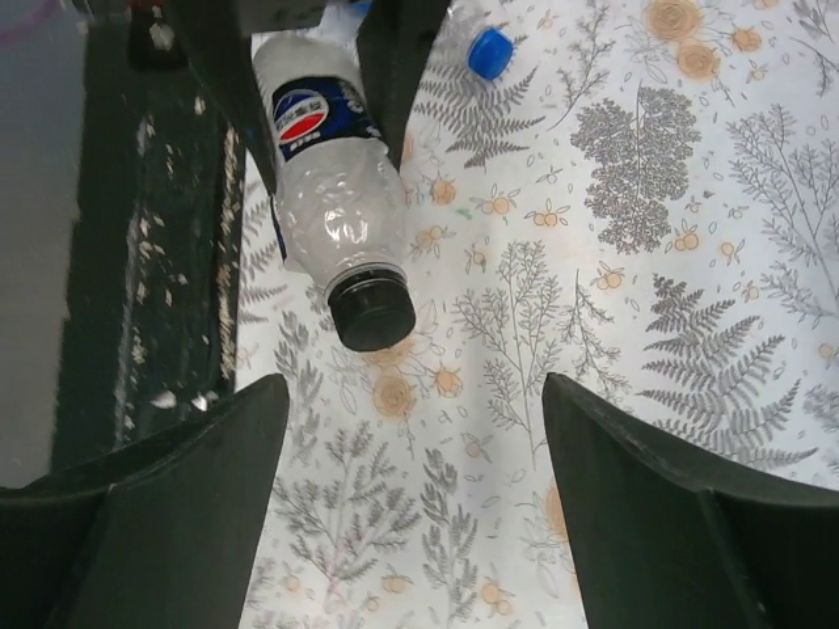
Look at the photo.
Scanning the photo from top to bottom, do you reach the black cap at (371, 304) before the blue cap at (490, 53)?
no
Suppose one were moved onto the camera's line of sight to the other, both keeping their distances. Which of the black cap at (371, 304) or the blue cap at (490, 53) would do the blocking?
the black cap
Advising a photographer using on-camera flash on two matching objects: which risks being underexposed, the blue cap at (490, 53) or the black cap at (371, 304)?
the blue cap
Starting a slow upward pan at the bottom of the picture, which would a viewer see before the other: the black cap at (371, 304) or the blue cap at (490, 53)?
the black cap
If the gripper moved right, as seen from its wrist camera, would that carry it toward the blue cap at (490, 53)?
yes
